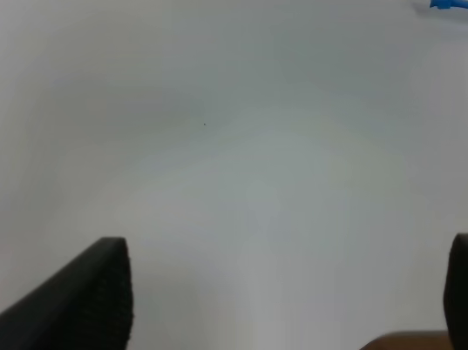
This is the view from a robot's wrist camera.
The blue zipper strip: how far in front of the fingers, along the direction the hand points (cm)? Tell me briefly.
That'd be 37.9 cm.
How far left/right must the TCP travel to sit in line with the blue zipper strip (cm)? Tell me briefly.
It's 14.4 cm right.
